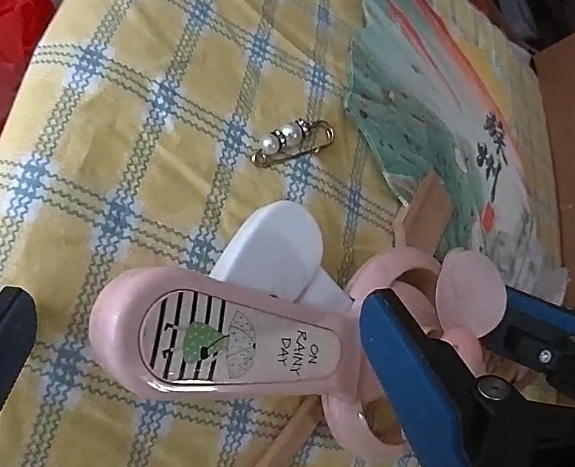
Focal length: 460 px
closest to cam between the surface at (406, 24) and the surface at (142, 110)? Answer: the surface at (142, 110)
Need depth of the surface at (156, 349) from the camera. Report lengths in cm. Answer: 10.0 cm
Say the depth of the surface at (286, 140). Report lengths in cm. Answer: 17.4 cm
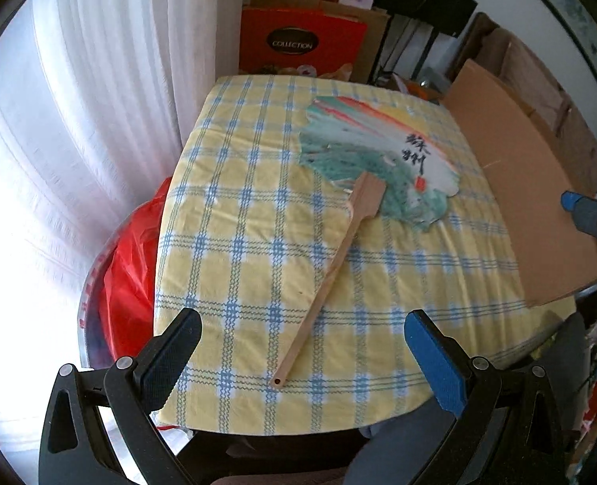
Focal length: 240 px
closest to cam between the surface at (300, 415) and the surface at (282, 104)? Answer: the surface at (300, 415)
Need depth of the surface at (151, 230) from the camera. Report lengths in cm. Answer: 27.5 cm
Say the depth of the surface at (208, 305). Report lengths in cm. Answer: 15.6 cm
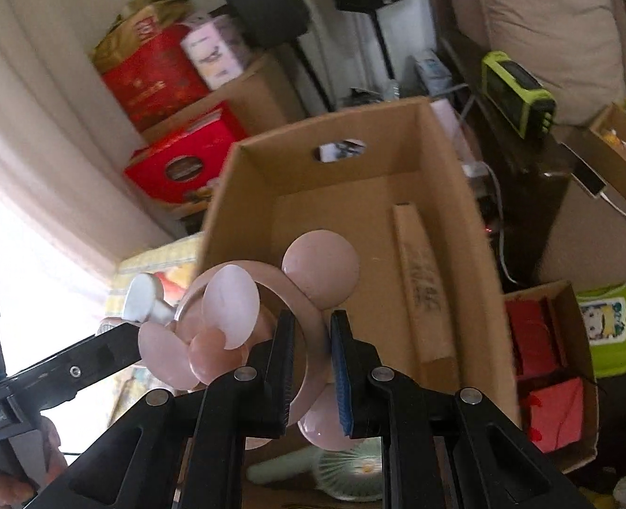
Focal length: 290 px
closest to cam between the surface at (190, 177) and the surface at (401, 147)? Answer: the surface at (401, 147)
Need depth of the surface at (382, 85) from the camera. Report lengths in cm. Answer: 87.2 cm
Say the depth of the surface at (111, 42). Report lengths in cm. Answer: 42.9 cm
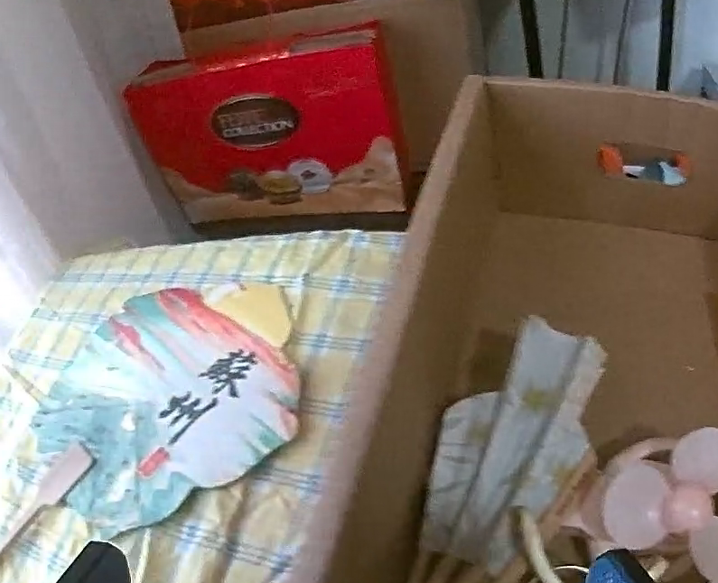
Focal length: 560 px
closest to cam between the surface at (111, 164) and the surface at (554, 449)? Answer: the surface at (554, 449)
Need depth of the surface at (22, 139) from the camera. Report lengths in cm. Answer: 44.9 cm
Say the depth of the surface at (448, 446). Report lengths in cm. Answer: 24.9 cm
